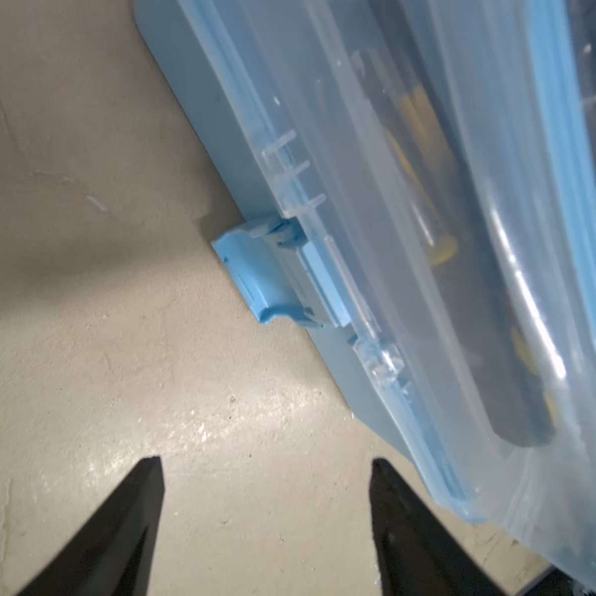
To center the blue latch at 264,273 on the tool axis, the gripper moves zero centimetres to the right and two centimetres up.
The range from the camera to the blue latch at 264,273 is sixteen centimetres.
